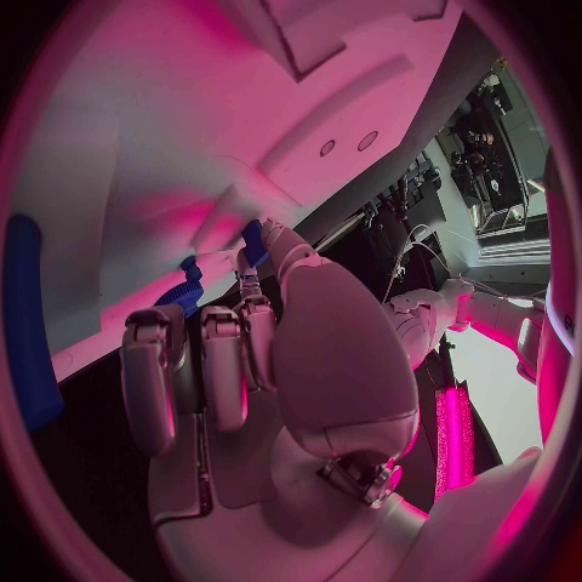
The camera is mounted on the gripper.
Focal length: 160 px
What is the depth value of the point at 164,284?
a) 0.566 metres b) 0.121 metres c) 0.056 metres d) 0.262 metres
=> b)
Tell me the distance from the viewpoint to the point at 285,175.
a) 0.096 metres b) 0.302 metres c) 0.171 metres d) 0.534 metres
=> a)
What's the straight distance from the point at 164,284 over to the point at 272,118?
a) 0.062 metres b) 0.133 metres
=> b)
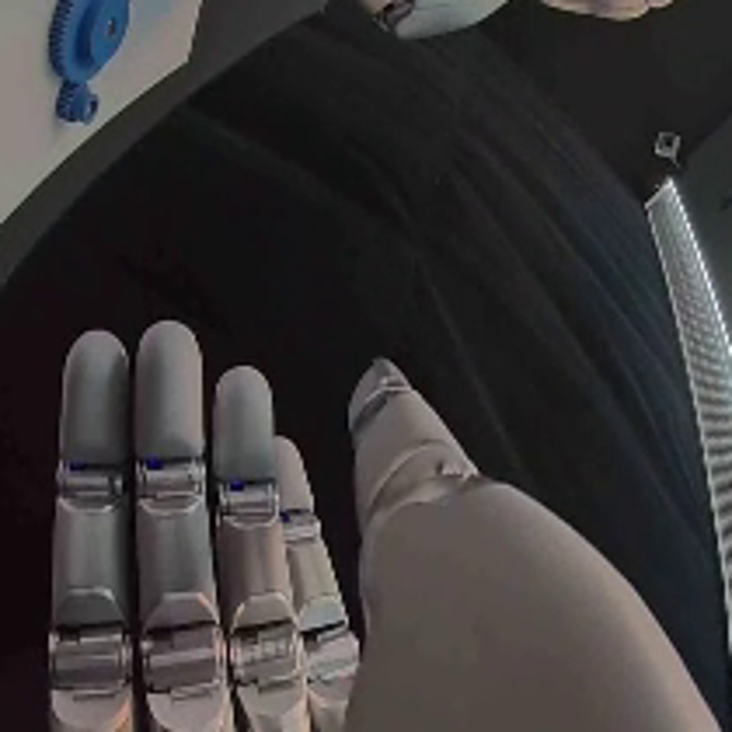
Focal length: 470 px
What is the depth value of the point at 601,61?
a) 1.397 metres b) 2.513 metres
=> b)
Tell me the distance from the viewpoint to the point at 461,381.
a) 2.961 metres b) 0.808 metres c) 1.246 metres d) 1.920 metres
=> b)
What's the straight distance from the point at 521,381 over to the point at 657,231?
a) 1.113 metres b) 4.262 metres c) 2.177 metres d) 0.568 metres
=> c)
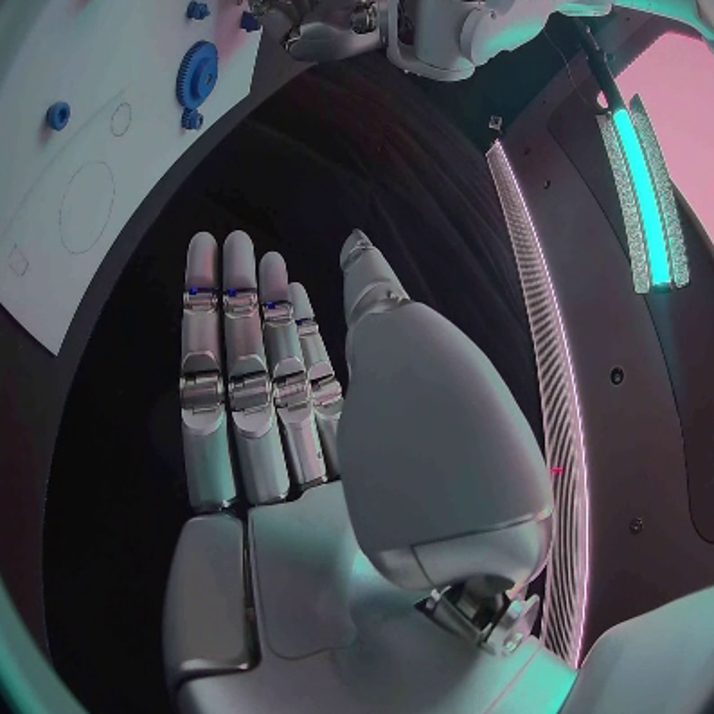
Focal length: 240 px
What is the depth value of the point at 409,123?
a) 0.734 metres b) 1.219 metres
=> b)
Tell me the distance from the viewpoint to the point at 529,265.
a) 4.807 metres b) 2.631 metres c) 1.440 metres
=> c)
What's the straight distance from the point at 529,265 over to the point at 506,130?
a) 1.878 metres b) 2.896 metres c) 4.467 metres
=> a)
